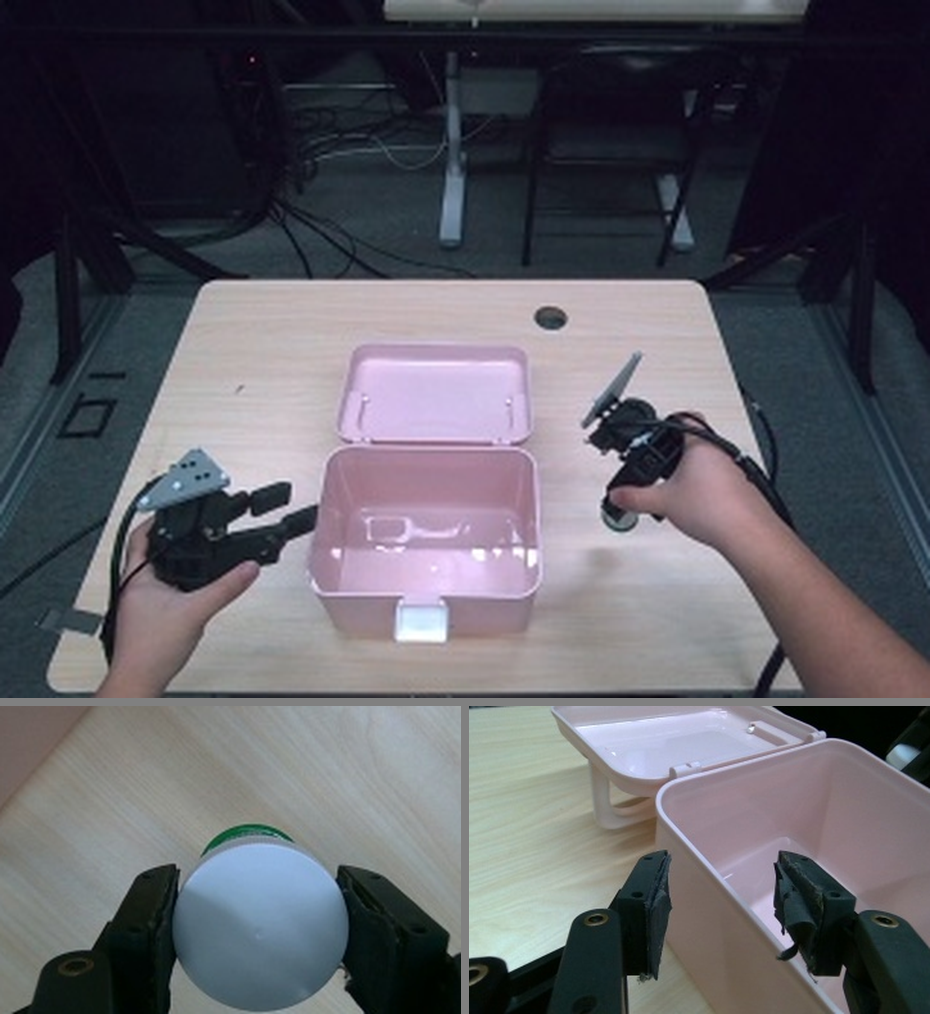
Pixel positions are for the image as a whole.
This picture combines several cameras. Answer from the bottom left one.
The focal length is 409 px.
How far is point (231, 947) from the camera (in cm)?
8.3
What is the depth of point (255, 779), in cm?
19.9
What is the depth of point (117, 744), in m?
0.195
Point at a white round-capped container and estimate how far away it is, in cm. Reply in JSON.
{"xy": [259, 928], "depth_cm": 8.2}
